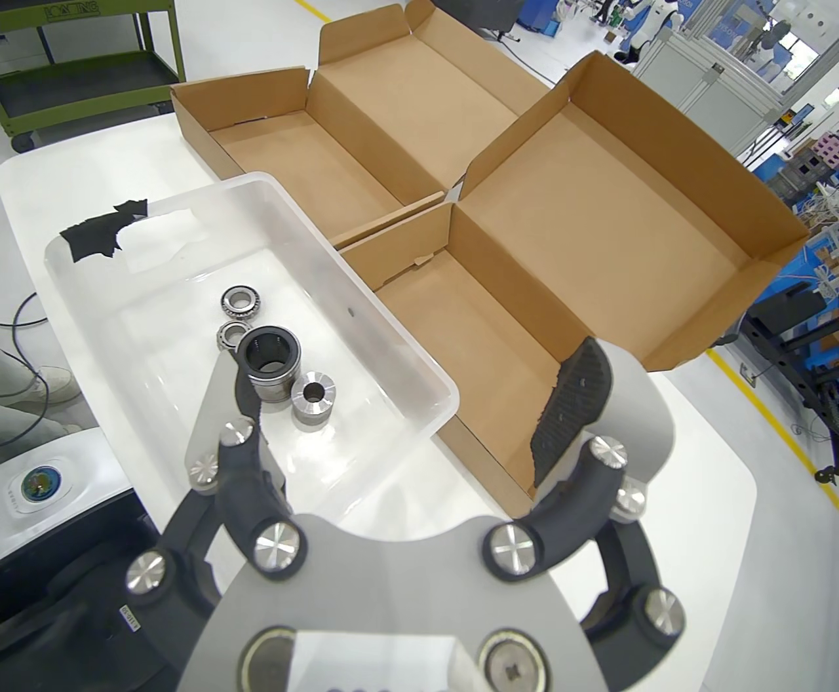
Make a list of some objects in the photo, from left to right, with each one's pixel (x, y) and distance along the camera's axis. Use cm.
translucent plastic bin: [151, 314], 31.1 cm
silver metal ring: [229, 334], 31.8 cm
silver metal ring: [240, 302], 34.1 cm
metal roller bearing: [270, 356], 29.4 cm
silver metal ring: [313, 394], 28.6 cm
open cardboard box: [400, 103], 46.4 cm
open cardboard box: [604, 211], 37.3 cm

